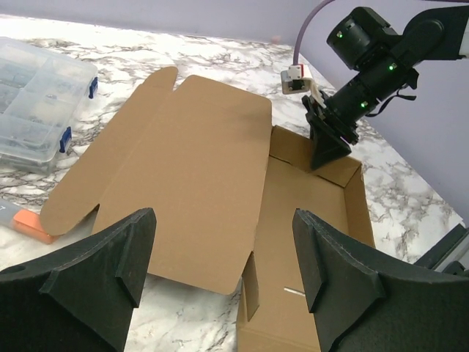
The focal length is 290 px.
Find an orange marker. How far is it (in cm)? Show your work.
Location: (22, 220)
Edges: (22, 233), (31, 211)
Span in pixels = √((31 − 22)² + (233 − 211)²) = 24 px
Real span ≈ 2.5 cm
Depth = focal length × real span / span in pixels = 290 × 2.5 / 24 = 30.2 cm
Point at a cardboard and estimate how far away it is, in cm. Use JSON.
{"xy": [223, 177], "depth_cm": 38.9}
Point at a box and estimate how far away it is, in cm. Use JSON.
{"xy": [46, 86], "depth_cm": 38.9}
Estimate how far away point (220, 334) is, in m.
0.320
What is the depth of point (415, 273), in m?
0.068
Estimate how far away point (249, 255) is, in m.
0.330
